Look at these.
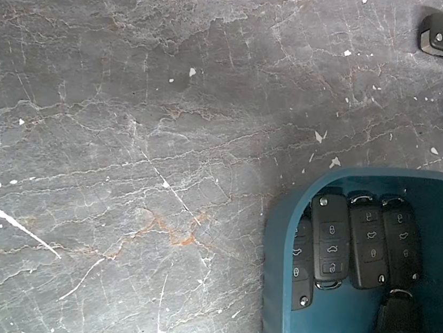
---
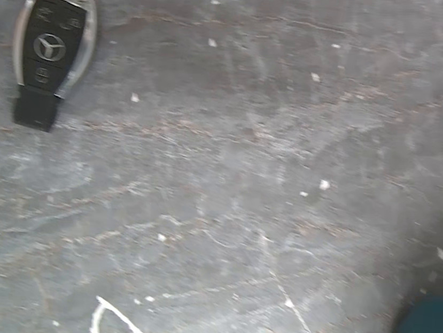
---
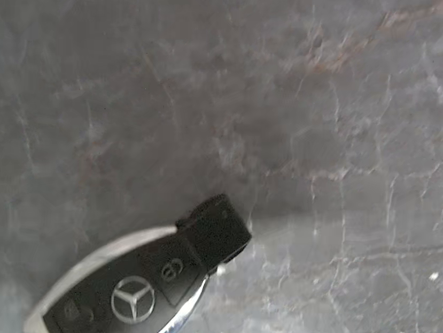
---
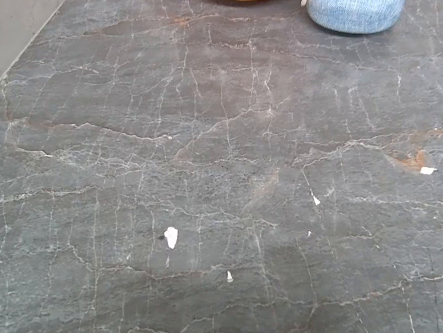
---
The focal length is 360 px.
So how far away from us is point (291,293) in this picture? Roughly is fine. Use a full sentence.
Point (291,293) is at a depth of 149 millimetres.
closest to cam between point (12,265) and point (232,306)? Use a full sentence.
Looking at point (12,265) and point (232,306), the camera sits closer to point (232,306).
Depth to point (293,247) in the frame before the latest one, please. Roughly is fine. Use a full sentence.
The camera's distance to point (293,247) in the frame before the latest one comes out to 126 millimetres.
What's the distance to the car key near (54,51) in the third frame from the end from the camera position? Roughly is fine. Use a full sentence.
The camera sees the car key near (54,51) in the third frame from the end at a depth of 203 millimetres.
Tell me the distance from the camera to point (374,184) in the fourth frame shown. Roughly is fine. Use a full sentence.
Seen from the camera, point (374,184) in the fourth frame shown lies at a depth of 171 millimetres.
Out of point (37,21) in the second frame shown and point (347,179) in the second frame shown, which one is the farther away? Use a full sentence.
Between point (37,21) in the second frame shown and point (347,179) in the second frame shown, the more distant from the lens is point (347,179) in the second frame shown.
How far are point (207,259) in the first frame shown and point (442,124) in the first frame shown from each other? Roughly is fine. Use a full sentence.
In the real scene, point (207,259) in the first frame shown and point (442,124) in the first frame shown are separated by 254 millimetres, point to point.
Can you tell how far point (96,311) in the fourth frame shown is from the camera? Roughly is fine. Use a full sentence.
The z-distance from the camera to point (96,311) in the fourth frame shown is 160 millimetres.
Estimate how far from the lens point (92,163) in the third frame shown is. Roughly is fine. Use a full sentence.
Point (92,163) in the third frame shown lies at roughly 120 millimetres from the camera.
